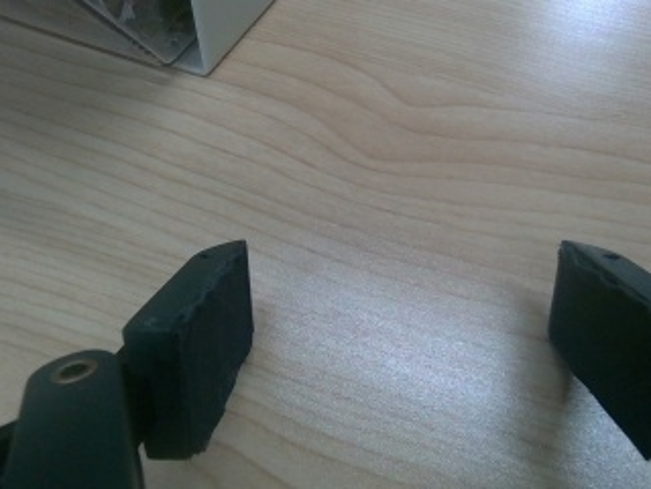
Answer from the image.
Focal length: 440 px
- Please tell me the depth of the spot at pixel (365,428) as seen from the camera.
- Approx. 9.9 cm
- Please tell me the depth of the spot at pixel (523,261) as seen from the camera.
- Approx. 11.4 cm
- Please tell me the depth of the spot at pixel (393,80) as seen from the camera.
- Approx. 14.8 cm
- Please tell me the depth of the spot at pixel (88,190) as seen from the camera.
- Approx. 13.5 cm
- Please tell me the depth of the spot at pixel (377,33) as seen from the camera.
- Approx. 16.0 cm
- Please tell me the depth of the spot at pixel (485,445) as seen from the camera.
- Approx. 9.5 cm
